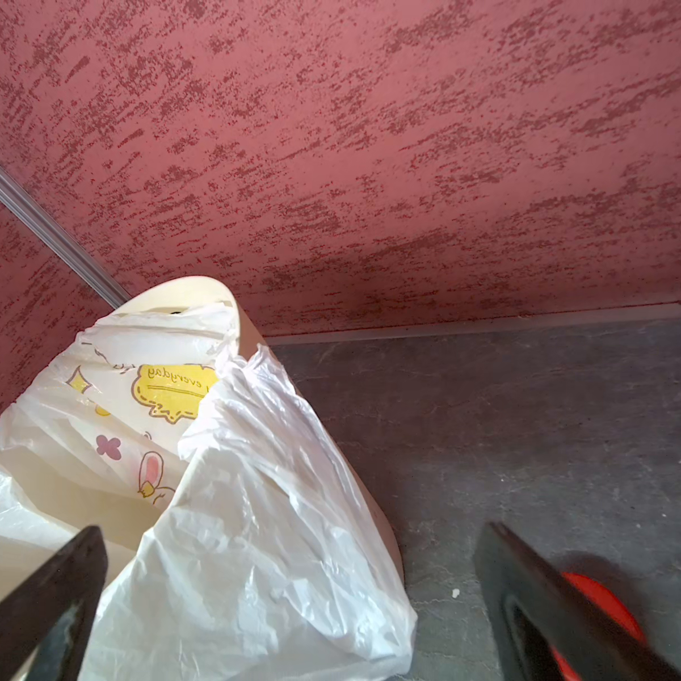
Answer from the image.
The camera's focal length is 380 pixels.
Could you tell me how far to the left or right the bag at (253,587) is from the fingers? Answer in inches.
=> left: 0.6
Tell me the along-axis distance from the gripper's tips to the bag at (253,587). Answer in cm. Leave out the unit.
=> 3.7
